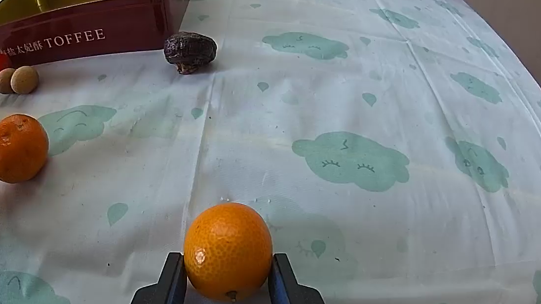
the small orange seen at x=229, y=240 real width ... 1.3 inches
